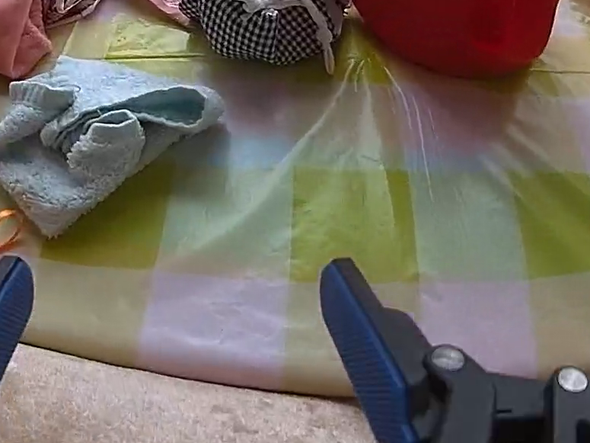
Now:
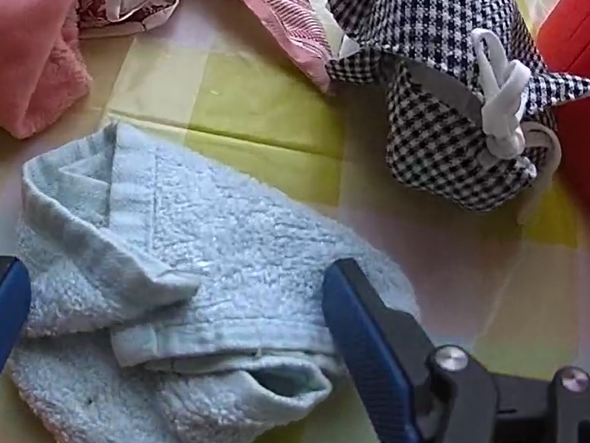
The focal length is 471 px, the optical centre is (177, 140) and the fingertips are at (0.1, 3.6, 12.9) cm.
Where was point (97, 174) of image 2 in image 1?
[45, 77]
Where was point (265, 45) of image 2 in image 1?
[152, 10]
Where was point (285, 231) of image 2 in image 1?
[136, 82]
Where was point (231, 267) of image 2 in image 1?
[96, 88]
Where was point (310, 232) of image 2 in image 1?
[153, 82]
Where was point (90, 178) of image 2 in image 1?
[40, 78]
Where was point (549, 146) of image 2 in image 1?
[305, 5]
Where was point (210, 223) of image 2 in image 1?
[91, 78]
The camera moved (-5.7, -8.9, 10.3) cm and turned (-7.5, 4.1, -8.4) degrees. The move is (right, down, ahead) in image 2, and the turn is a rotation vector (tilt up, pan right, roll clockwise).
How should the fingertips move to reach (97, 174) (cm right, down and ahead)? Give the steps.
Match in image 1: (45, 77)
Lens distortion: small
Corrected for the turn = (45, 77) rotated by (7.5, -4.1, 8.4) degrees = (19, -12)
Shift in y = -12 − 174 = -186 px
Pixels from centre = -12 − 140 = -152 px
Depth = (focal length × move down − pixels from centre × move ahead) / shift = (471 × (-8.9) − (-152) × 10.3) / (-186) = (-4191.9 − (-1565.6)) / (-186) = -2626.3 / (-186) = 14.1 cm
Right of the camera = (x − centre x) × depth / focal length = (97 − 177) × 14.1 / 471 = -2.4 cm
Down from the camera = (y − centre y) × depth / focal length = (174 − 140) × 14.1 / 471 = 1.0 cm
From the fingertips = (right, down, depth) − fingertips = (-2.4, 1.0, 14.1) − (0.1, 3.6, 12.9) = (-2.5, -2.6, 1.2) cm
Is that point where the fingertips would close? no
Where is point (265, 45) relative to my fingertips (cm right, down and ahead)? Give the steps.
Match in image 1: (152, 10)
Lens distortion: small
Corrected for the turn = (152, 10) rotated by (7.5, -4.1, 8.4) degrees = (141, -65)
Shift in x = 141 − 265 = -124 px
Pixels from centre = 141 − 177 = -36 px
Depth = (focal length × move right − pixels from centre × move ahead) / shift = (471 × (-5.7) − (-36) × 10.3) / (-124) = (-2684.7 − (-370.8)) / (-124) = -2313.9 / (-124) = 18.7 cm
Right of the camera ≈ 3.6 cm
Down from the camera ≈ -3.9 cm
From the fingertips = (right, down, depth) − fingertips = (3.6, -3.9, 18.7) − (0.1, 3.6, 12.9) = (3.5, -7.5, 5.8) cm
Is that point where the fingertips would close? no
